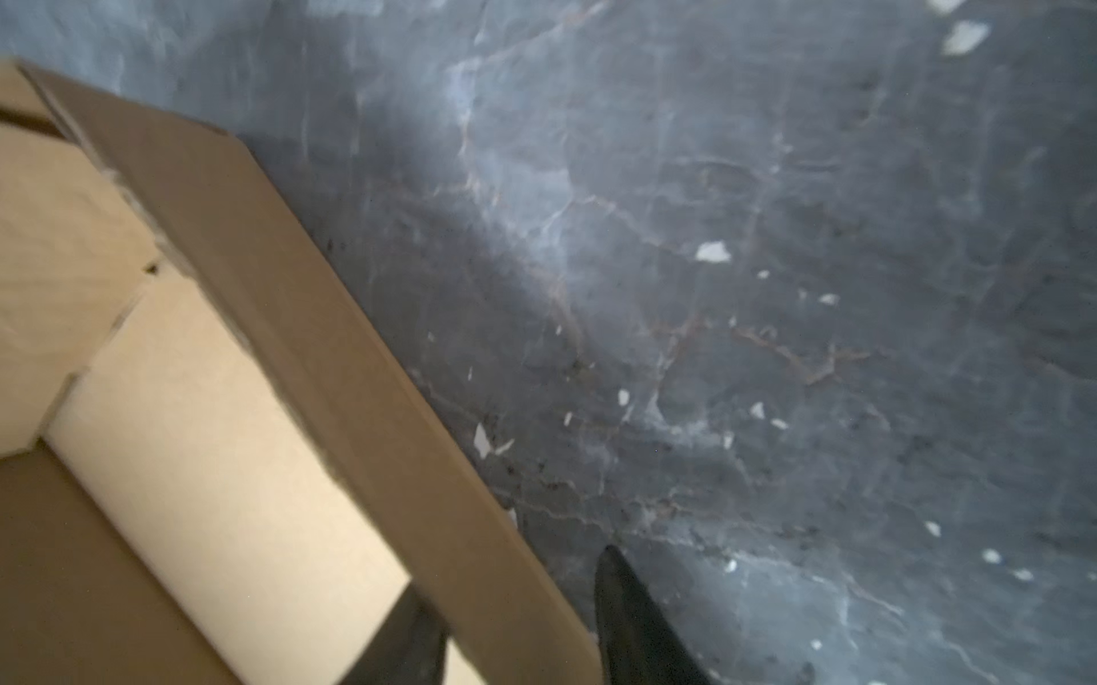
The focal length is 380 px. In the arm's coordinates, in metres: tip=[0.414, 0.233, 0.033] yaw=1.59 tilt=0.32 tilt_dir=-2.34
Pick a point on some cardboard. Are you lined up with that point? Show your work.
Cardboard: pixel (241, 386)
Where the gripper would land: (536, 507)
Error right in the image ~ -0.096 m
Error up in the image ~ 0.030 m
Image right, in the arm's axes = (cos(yaw), sin(yaw)) = (cos(1.59), sin(1.59)) = (-0.019, 1.000)
Image up, in the arm's axes = (-sin(yaw), cos(yaw)) = (-1.000, -0.019)
Move = error right * image right + error up * image up = -0.096 * (-0.019, 1.000) + 0.030 * (-1.000, -0.019) = (-0.028, -0.097) m
Goal = tip + move = (0.414, 0.233) + (-0.028, -0.097) = (0.386, 0.136) m
Length of the move = sqrt((-0.028)**2 + (-0.097)**2) = 0.101 m
Lined up (within 0.02 m)? 0.101 >= 0.02, so no
